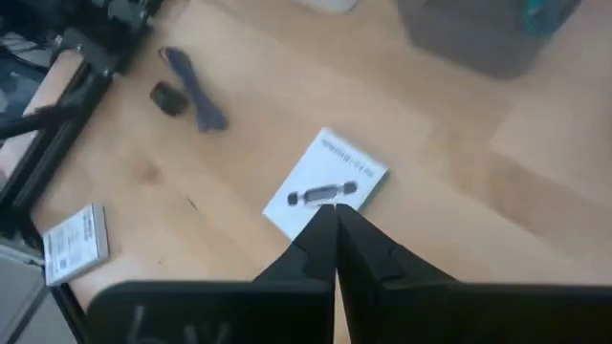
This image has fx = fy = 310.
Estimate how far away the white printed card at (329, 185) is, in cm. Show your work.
Real size: about 11.3 cm
Endpoints: (292, 239), (356, 148)
Apparent size = sqrt((356 - 292)^2 + (239 - 148)^2) = 111 px
Distance = focal length * real size / apparent size = 310 * 11.3 / 111 = 31.6 cm
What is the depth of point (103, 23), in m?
0.468
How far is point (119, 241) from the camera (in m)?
0.433
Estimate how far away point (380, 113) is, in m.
0.322
